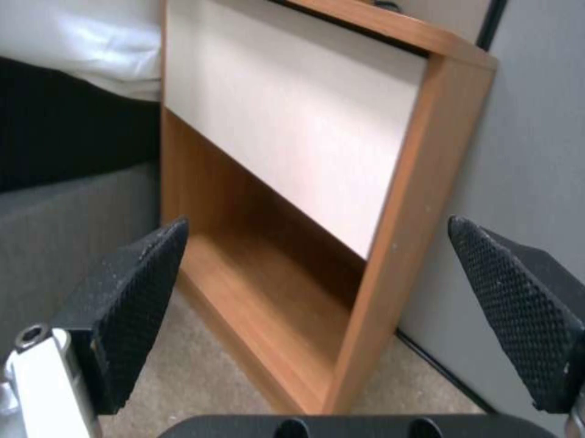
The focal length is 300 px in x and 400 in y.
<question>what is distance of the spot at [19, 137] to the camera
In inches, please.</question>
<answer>14.6 in</answer>
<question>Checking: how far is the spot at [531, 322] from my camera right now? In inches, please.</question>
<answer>3.2 in</answer>
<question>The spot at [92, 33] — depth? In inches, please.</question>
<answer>15.2 in</answer>
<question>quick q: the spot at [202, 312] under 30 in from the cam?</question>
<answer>Yes</answer>
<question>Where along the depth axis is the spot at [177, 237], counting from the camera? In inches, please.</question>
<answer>4.2 in</answer>
